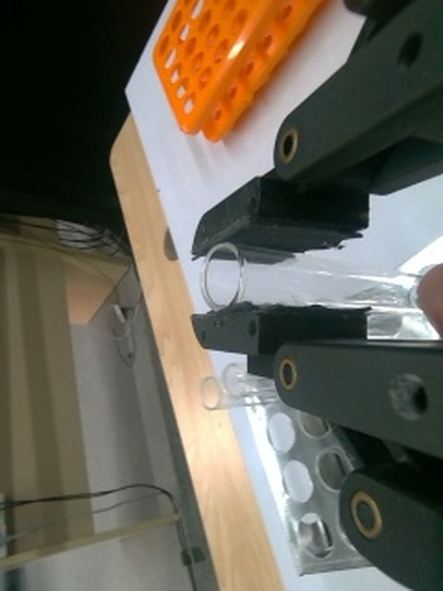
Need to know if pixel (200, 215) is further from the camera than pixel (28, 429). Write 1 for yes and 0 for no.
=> 0
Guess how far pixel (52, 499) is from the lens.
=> 48.8 in
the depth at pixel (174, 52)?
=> 14.6 in
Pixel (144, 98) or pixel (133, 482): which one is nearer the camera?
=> pixel (144, 98)
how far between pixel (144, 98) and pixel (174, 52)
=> 6.0 in
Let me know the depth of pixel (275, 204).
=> 3.2 in
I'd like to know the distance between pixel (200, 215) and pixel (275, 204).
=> 12.6 in
